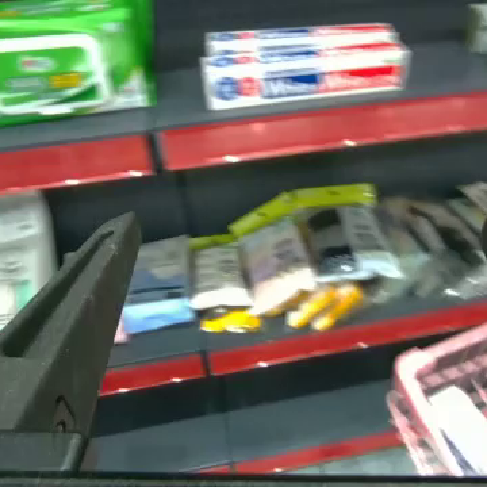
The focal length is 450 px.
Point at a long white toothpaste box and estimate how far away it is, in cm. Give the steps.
Pixel: (271, 76)
Edge pixels: (204, 84), (407, 64)
Size in pixels = √((407 − 204)² + (84 − 64)²) = 204 px
Physical size ≈ 22.4 cm
Depth = focal length × physical size ÷ size in pixels = 450 × 22.4 ÷ 204 = 49.4 cm
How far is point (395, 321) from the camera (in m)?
0.77
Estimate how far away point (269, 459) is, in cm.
101.8
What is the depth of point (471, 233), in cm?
87.7
